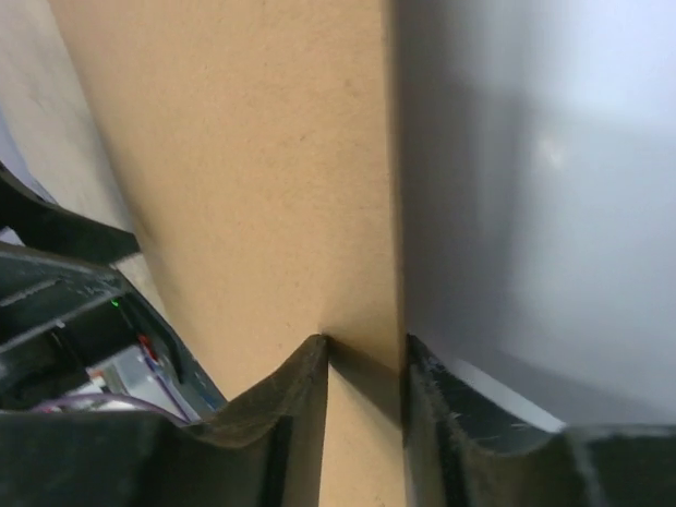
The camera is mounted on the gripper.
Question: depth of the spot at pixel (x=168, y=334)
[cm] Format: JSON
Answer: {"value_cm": 48.3}

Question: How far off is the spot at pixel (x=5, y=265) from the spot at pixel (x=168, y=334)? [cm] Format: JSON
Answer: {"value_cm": 21.7}

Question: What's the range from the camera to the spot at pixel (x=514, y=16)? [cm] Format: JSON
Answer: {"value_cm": 9.5}

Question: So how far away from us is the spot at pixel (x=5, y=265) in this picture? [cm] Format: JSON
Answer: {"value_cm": 28.0}

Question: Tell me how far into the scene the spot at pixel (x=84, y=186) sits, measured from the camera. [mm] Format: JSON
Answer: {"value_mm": 455}

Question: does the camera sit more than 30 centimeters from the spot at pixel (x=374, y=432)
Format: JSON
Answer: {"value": false}

